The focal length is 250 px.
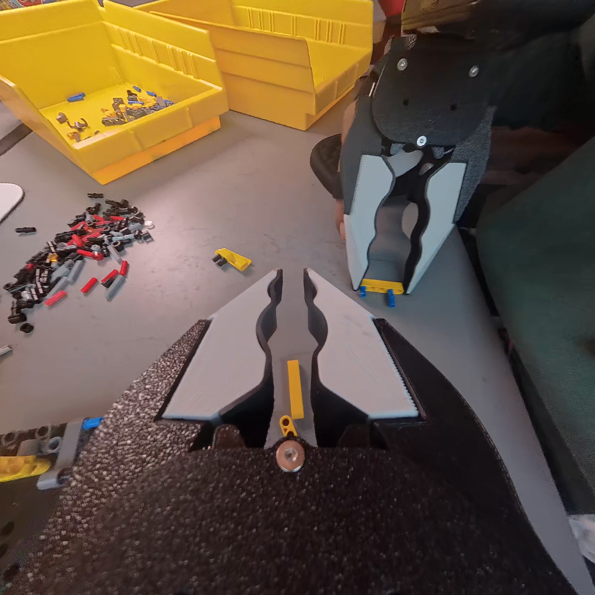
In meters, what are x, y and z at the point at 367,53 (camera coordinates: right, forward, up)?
(0.114, 0.404, 0.395)

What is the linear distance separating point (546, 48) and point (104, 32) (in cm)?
60.6

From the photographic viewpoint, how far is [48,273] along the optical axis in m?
0.225

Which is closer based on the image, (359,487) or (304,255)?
(359,487)

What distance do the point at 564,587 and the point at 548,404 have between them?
0.158 meters

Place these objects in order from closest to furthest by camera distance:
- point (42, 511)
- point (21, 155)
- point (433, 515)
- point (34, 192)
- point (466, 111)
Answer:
1. point (433, 515)
2. point (42, 511)
3. point (466, 111)
4. point (34, 192)
5. point (21, 155)

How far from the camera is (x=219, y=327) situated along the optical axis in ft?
0.302

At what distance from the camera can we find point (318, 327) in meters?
0.105

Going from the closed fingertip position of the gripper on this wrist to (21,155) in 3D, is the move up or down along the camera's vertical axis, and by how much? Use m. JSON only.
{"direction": "up", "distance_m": 0.178}

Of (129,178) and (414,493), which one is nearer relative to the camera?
(414,493)

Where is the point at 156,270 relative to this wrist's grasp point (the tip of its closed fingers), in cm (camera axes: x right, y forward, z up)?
(-13.4, 8.5, 1.1)

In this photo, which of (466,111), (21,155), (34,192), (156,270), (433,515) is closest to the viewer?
(433,515)

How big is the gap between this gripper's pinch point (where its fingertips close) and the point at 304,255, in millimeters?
100

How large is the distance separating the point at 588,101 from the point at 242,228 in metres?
0.348

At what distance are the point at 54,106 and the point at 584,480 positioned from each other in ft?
2.443

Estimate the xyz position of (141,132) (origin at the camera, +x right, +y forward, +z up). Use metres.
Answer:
(-0.179, 0.287, 0.190)

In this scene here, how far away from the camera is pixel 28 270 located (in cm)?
22.9

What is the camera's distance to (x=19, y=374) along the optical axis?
184 mm

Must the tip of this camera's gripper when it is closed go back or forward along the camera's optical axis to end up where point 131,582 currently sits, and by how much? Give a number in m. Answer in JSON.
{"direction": "back", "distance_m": 0.115}

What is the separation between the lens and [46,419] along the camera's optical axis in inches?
6.63

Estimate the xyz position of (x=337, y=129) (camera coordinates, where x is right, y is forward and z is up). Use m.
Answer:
(0.060, 0.381, 0.257)

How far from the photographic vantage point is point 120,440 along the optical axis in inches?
2.28

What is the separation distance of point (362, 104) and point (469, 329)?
7.37 inches

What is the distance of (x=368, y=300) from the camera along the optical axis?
0.725 feet

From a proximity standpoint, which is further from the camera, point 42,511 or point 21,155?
point 21,155

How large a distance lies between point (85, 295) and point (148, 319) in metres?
0.067

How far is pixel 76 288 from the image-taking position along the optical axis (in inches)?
8.86
